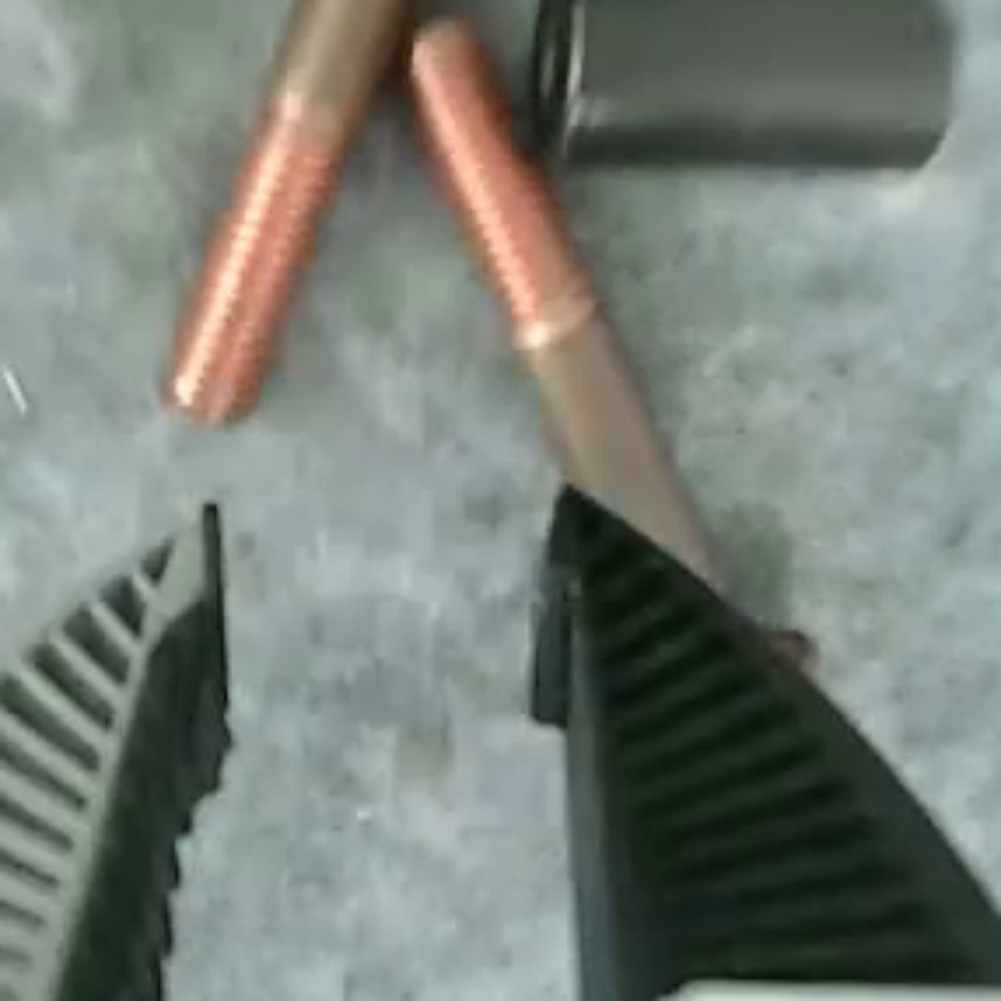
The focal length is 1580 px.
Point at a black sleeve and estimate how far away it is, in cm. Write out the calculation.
Location: (743, 68)
Edge pixels: (526, 64), (953, 64)
Size in pixels = 953 - 526 = 427 px
Actual size ≈ 3.7 cm
Depth = focal length * actual size / size in pixels = 1580 * 3.7 / 427 = 13.7 cm
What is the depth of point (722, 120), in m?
0.133
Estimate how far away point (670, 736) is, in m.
0.101
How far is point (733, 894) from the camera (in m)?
0.087
